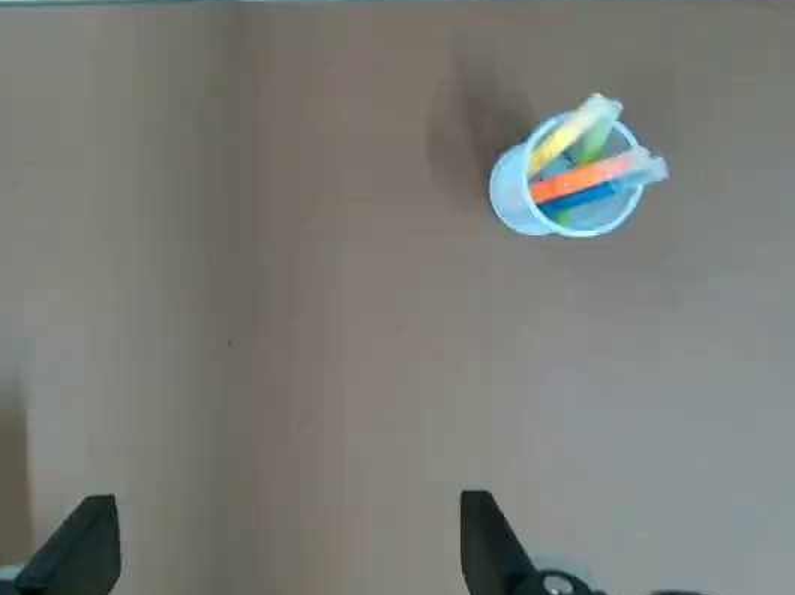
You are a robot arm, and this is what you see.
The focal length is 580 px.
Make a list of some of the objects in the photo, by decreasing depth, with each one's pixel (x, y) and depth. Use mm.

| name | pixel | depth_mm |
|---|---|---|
| light blue cup | [509, 194] | 467 |
| orange marker | [579, 179] | 431 |
| green marker | [591, 146] | 421 |
| yellow marker | [597, 108] | 387 |

